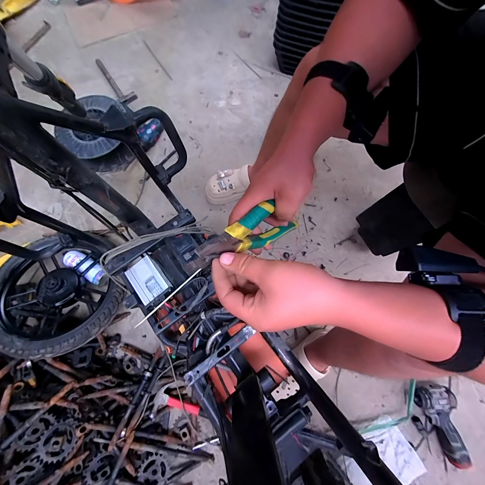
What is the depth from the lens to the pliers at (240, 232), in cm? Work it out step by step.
Edge pixels: (183, 266), (274, 210)
Real size across the line of sight ~ 13.3 cm
Size in the image = sqrt((274 - 183)**2 + (266 - 210)**2) = 107 px
Focal length ~ 220 px
Depth = focal length * real size / size in the image = 220 * 13.3 / 107 = 27.3 cm
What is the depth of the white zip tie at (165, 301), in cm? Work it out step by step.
Edge pixels: (133, 329), (201, 269)
Real size across the line of sight ~ 19.9 cm
Size in the image = sqrt((201 - 133)**2 + (329 - 269)**2) = 91 px
Depth = focal length * real size / size in the image = 220 * 19.9 / 91 = 48.1 cm
